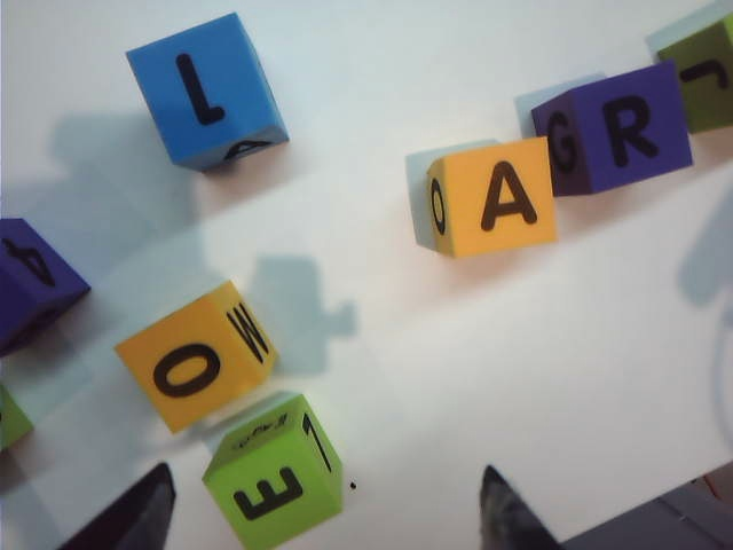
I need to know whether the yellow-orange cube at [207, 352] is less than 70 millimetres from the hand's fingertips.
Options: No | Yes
No

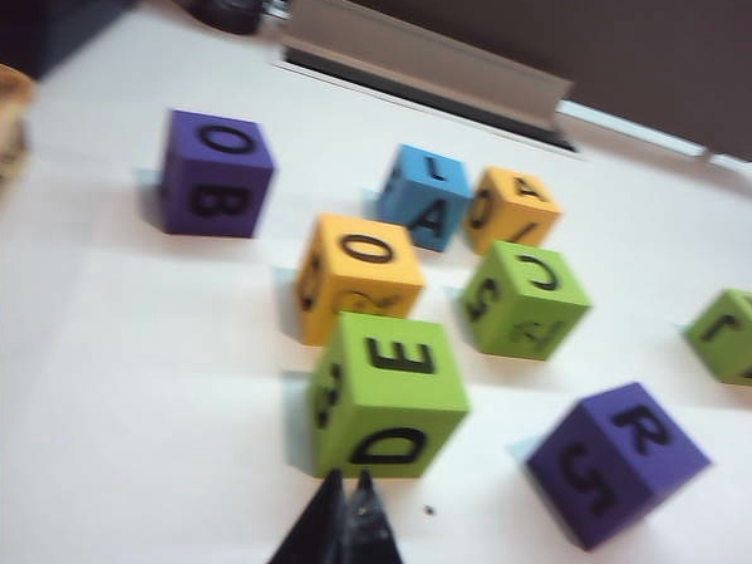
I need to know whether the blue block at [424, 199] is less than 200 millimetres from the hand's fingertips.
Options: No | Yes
No

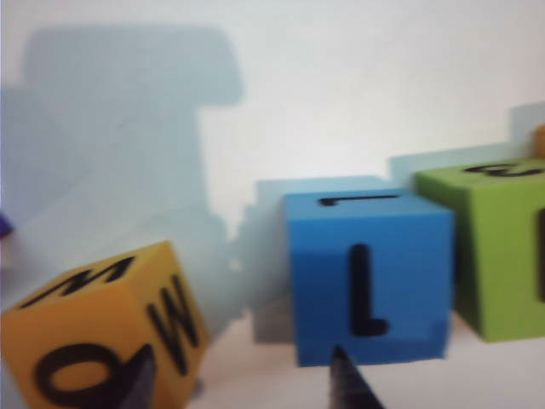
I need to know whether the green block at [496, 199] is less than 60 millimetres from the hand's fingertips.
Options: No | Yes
No

